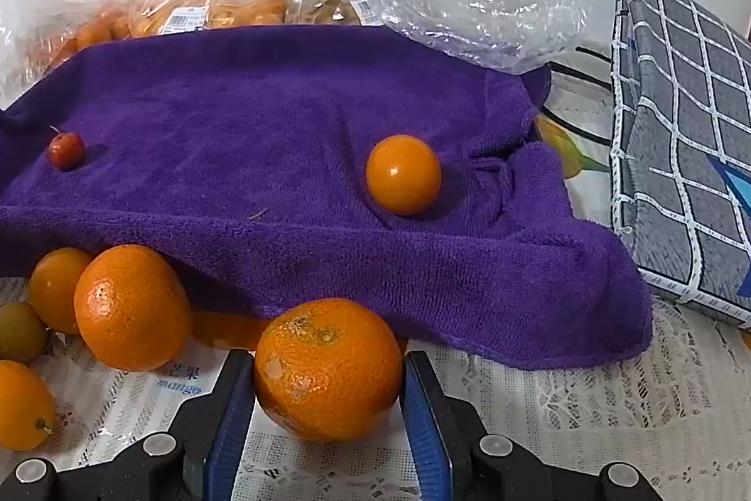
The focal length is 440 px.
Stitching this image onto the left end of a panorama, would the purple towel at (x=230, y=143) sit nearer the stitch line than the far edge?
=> no
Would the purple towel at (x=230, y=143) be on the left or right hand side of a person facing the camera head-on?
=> right
